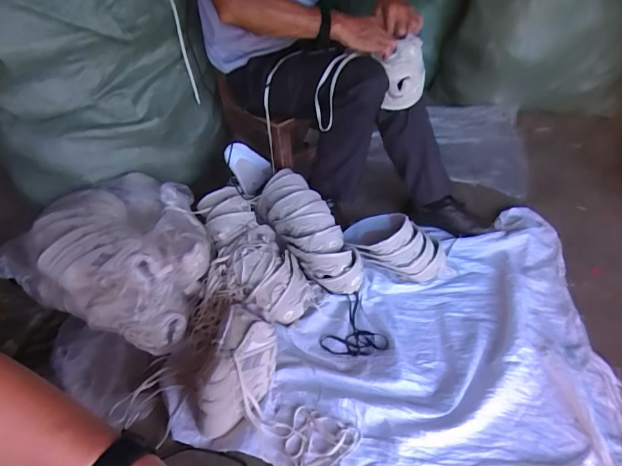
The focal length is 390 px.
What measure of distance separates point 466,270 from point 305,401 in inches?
21.63

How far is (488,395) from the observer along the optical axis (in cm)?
80.3

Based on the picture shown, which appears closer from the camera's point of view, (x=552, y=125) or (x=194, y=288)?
(x=194, y=288)

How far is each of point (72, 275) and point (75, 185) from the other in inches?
10.50

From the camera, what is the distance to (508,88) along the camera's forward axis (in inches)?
51.65

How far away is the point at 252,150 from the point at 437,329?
2.232 feet

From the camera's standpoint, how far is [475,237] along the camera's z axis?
109.1cm

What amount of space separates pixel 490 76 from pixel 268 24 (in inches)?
38.93

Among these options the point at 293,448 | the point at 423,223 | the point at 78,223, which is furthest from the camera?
the point at 423,223

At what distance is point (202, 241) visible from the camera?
0.910 m

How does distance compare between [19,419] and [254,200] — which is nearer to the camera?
[19,419]

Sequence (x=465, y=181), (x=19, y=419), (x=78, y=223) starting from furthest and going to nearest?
(x=465, y=181)
(x=78, y=223)
(x=19, y=419)

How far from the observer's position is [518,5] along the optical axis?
1.118 meters

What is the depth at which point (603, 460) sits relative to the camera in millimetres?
729

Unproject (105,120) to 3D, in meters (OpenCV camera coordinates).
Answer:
(-0.502, -0.275, 0.943)

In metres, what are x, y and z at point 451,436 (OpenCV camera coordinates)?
(0.281, 0.406, 0.771)

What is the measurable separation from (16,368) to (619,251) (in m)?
1.260

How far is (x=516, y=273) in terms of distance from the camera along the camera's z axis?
1.015 metres

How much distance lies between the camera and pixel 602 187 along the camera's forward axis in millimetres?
1256

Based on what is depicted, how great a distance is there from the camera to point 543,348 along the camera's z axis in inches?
34.94

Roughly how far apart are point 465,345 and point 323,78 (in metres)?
0.675

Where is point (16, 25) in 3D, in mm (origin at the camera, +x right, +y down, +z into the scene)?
(-556, -391, 728)

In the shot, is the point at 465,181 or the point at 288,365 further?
the point at 465,181
